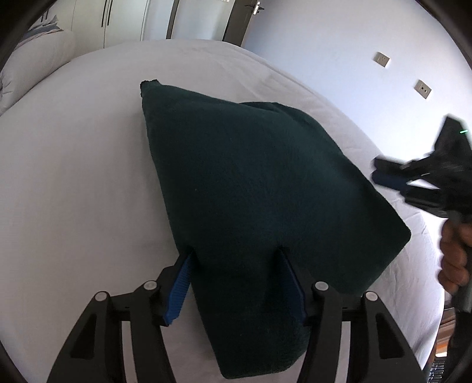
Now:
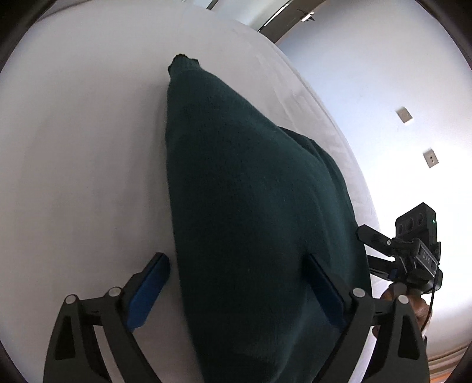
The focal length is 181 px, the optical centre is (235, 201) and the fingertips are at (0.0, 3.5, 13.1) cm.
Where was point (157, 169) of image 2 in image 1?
[149, 166]
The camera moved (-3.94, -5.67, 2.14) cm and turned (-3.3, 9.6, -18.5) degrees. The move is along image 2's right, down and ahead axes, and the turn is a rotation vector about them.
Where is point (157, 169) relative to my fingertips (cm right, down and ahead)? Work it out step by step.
Same point in image 1: (149, 166)
Lens distortion: too large to triangulate
Estimated depth ≈ 14.2 cm
Right of the camera ≈ -6.6 cm
Down from the camera ≈ -2.7 cm
From the fingertips = (right, down, depth) - fingertips = (-6.6, -2.7, 14.2) - (0.0, 3.5, 13.1) = (-6.6, -6.2, 1.1) cm
Would the fingertips close on that exact spot? no
